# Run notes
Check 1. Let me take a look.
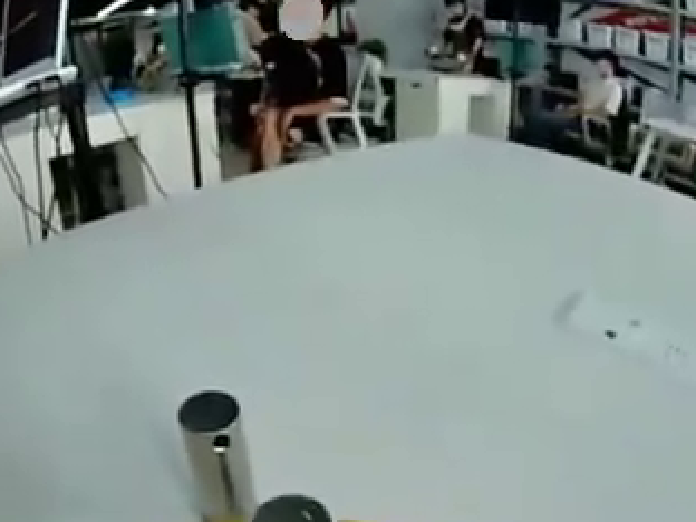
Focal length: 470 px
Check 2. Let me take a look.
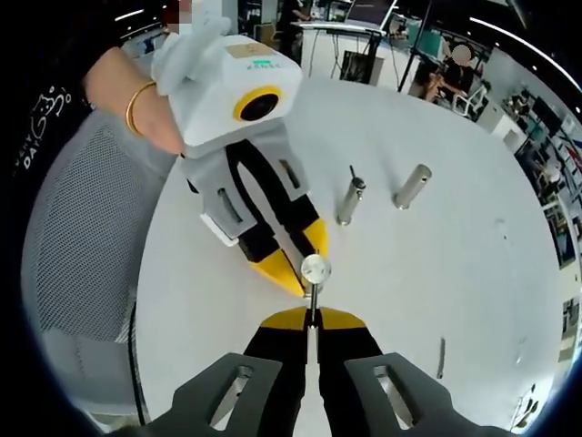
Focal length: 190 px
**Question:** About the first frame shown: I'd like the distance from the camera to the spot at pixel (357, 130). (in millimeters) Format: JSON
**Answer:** {"estimate_mm": 2459}

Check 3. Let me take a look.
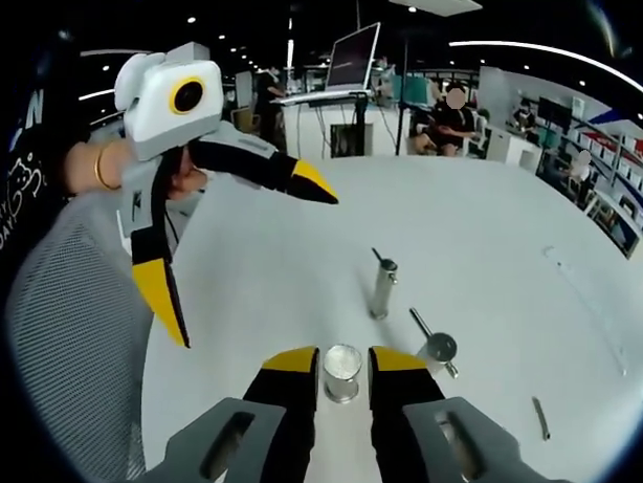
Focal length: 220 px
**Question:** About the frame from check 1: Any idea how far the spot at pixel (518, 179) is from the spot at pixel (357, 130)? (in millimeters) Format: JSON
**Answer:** {"estimate_mm": 1909}

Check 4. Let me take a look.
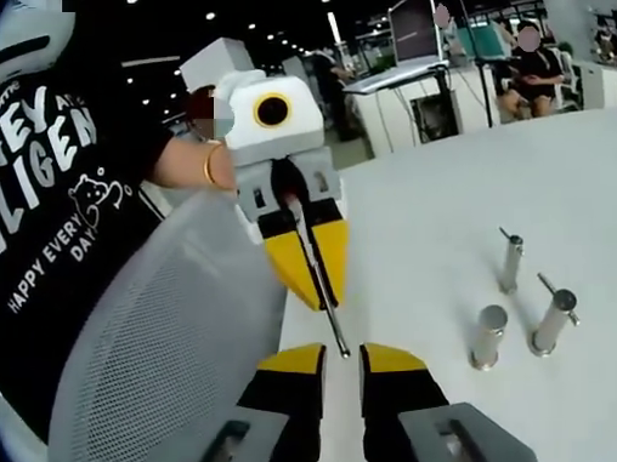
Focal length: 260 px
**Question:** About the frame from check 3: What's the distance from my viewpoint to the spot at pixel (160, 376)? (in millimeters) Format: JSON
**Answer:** {"estimate_mm": 137}

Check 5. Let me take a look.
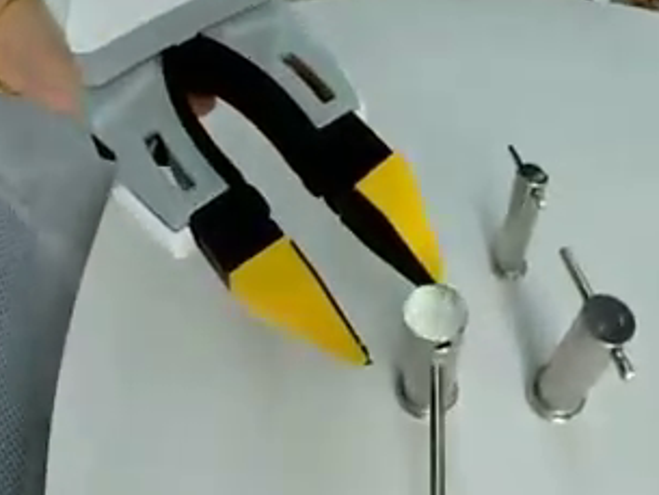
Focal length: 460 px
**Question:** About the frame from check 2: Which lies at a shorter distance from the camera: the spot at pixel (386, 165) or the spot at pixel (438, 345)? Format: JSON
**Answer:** {"estimate": "spot at pixel (438, 345)"}

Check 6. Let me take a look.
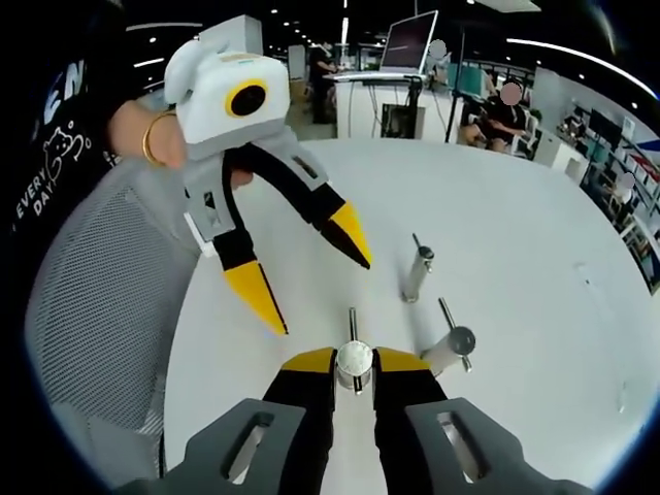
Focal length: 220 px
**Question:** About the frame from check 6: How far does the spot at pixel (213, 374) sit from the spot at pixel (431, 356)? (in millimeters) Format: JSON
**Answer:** {"estimate_mm": 179}

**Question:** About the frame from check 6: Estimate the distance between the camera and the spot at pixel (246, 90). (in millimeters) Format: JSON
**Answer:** {"estimate_mm": 86}

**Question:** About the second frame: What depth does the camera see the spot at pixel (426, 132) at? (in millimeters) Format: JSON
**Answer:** {"estimate_mm": 329}

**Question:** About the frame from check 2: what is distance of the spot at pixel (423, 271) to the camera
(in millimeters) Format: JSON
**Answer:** {"estimate_mm": 186}

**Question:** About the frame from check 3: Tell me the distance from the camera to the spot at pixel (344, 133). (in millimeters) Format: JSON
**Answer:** {"estimate_mm": 2208}

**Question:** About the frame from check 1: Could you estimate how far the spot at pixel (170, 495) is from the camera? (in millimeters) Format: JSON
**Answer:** {"estimate_mm": 171}

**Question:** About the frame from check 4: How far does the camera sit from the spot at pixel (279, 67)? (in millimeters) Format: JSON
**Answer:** {"estimate_mm": 4079}

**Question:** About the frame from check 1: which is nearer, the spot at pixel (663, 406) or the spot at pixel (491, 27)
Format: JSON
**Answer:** {"estimate": "spot at pixel (663, 406)"}

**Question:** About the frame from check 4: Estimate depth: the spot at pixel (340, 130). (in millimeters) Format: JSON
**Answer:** {"estimate_mm": 3615}

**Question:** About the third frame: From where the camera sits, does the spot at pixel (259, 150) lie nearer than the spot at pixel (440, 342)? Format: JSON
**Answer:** {"estimate": false}

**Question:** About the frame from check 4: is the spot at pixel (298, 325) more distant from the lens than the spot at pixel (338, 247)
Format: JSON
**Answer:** {"estimate": true}

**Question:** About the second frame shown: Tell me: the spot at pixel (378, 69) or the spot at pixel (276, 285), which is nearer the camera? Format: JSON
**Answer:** {"estimate": "spot at pixel (276, 285)"}

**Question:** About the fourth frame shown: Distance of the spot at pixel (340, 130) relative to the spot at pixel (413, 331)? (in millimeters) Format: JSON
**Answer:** {"estimate_mm": 3778}

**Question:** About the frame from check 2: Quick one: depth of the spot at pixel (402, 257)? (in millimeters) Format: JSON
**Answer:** {"estimate_mm": 194}

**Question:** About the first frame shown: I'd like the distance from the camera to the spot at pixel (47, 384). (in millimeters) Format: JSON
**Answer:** {"estimate_mm": 228}

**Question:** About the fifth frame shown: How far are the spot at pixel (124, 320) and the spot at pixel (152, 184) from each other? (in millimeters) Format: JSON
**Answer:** {"estimate_mm": 124}

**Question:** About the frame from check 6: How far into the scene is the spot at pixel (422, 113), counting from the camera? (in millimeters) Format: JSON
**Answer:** {"estimate_mm": 1635}

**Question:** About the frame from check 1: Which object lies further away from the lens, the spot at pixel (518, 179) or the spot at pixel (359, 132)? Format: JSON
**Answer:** {"estimate": "spot at pixel (359, 132)"}

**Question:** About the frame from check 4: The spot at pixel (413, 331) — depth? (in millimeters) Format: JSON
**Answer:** {"estimate_mm": 209}

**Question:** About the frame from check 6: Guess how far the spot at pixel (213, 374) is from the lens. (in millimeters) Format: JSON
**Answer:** {"estimate_mm": 145}

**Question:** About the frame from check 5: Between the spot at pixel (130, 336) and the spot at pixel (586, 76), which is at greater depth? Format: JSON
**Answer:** {"estimate": "spot at pixel (586, 76)"}

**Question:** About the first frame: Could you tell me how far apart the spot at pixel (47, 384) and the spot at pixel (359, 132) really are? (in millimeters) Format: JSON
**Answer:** {"estimate_mm": 2387}

